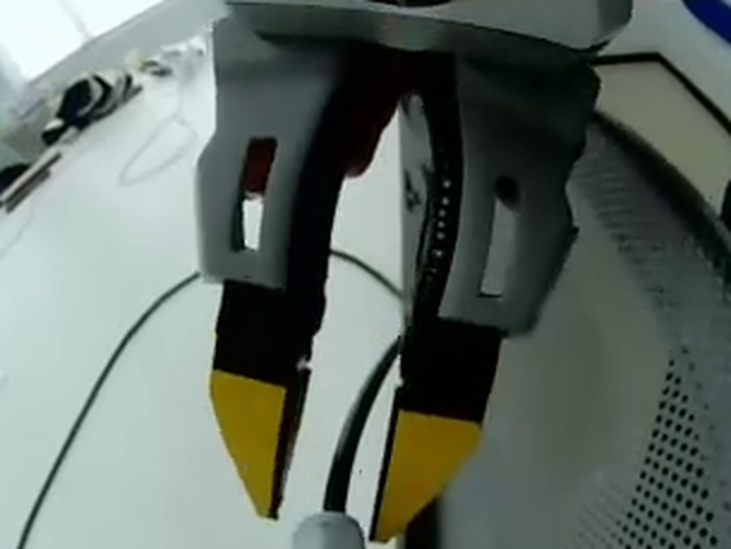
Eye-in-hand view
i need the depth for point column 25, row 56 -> Approximately 210.0 cm.
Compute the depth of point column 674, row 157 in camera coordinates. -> The camera is 160.0 cm from point column 674, row 157.
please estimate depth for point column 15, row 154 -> Point column 15, row 154 sits about 141.6 cm away.
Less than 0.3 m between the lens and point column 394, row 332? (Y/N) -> N
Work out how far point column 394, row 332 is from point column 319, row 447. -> They're about 11.4 cm apart.
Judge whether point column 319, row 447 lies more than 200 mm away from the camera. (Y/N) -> Y
